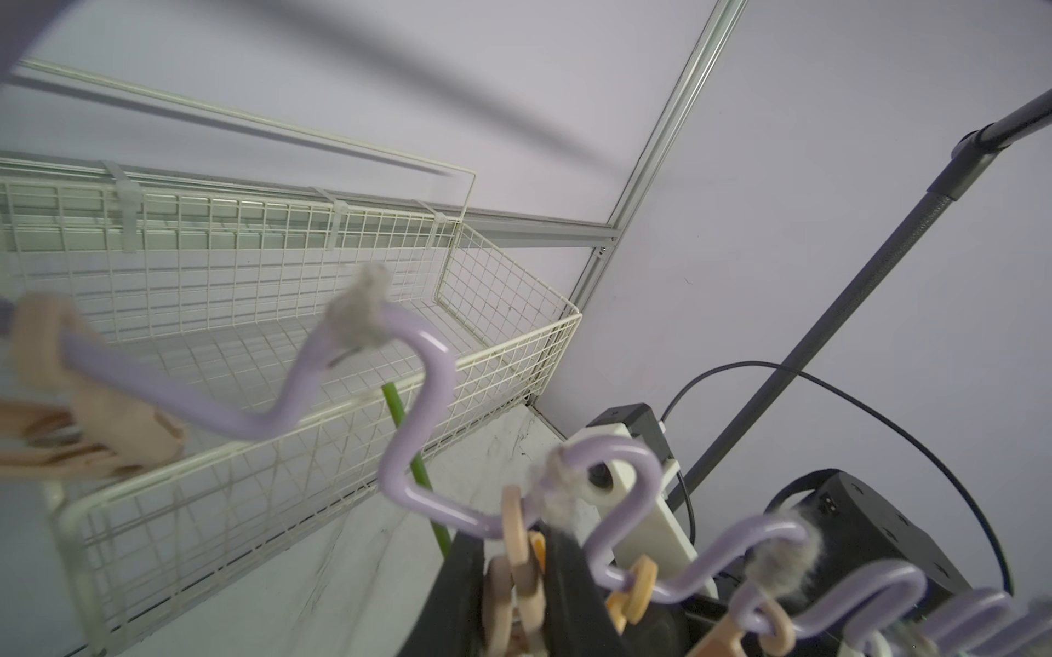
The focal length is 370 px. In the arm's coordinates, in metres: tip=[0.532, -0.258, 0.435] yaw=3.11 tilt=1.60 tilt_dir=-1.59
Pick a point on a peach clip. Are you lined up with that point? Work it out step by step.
Peach clip: pixel (519, 573)
Spot straight below the gripper: (518, 532)
Gap right in the image ≈ -0.003 m
Gap up in the image ≈ -0.016 m
Image right, in the arm's axes = (cos(yaw), sin(yaw)) = (cos(3.11), sin(3.11)) = (-1.000, 0.032)
Image up, in the arm's axes = (-sin(yaw), cos(yaw)) = (-0.032, -1.000)
Move = gap right · image right + gap up · image up = -0.003 · (-1.000, 0.032) + (-0.016) · (-0.032, -1.000) = (0.004, 0.016) m
Target = tip + move = (0.532, -0.258) + (0.004, 0.016) = (0.536, -0.242) m
Distance to move = √(0.004² + 0.016²) = 0.016 m
Lined up (within 0.02 m)? 0.016 < 0.02, so yes
